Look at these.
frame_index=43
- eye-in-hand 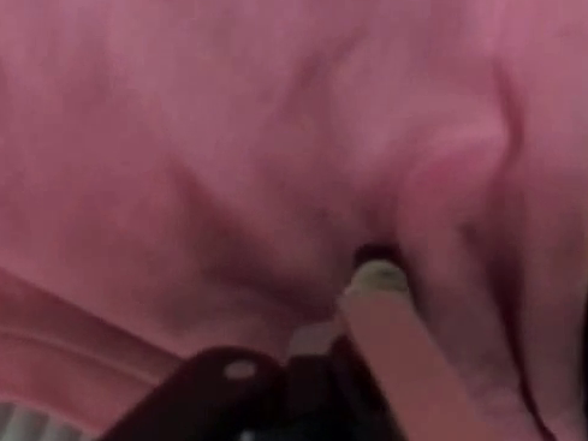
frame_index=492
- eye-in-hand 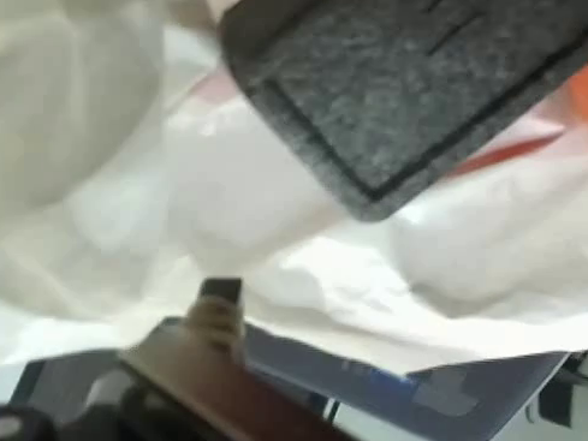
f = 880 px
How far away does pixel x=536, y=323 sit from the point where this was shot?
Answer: 23.0 cm
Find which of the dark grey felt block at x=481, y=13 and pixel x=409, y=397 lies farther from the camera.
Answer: pixel x=409, y=397
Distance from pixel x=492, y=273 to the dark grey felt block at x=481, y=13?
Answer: 8.5 cm
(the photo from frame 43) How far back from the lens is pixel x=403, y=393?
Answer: 10.8 cm
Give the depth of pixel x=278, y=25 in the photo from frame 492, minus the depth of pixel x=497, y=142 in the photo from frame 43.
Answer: 2.3 cm
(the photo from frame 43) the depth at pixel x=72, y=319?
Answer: 17.5 cm
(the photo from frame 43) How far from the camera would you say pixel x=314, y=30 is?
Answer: 15.8 cm
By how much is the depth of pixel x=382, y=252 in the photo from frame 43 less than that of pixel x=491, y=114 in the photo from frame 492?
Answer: 2.8 cm
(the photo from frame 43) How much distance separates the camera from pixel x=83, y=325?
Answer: 17.5 cm
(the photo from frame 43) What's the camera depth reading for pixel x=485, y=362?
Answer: 14.4 cm
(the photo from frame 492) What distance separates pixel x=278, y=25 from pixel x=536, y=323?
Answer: 11.1 cm
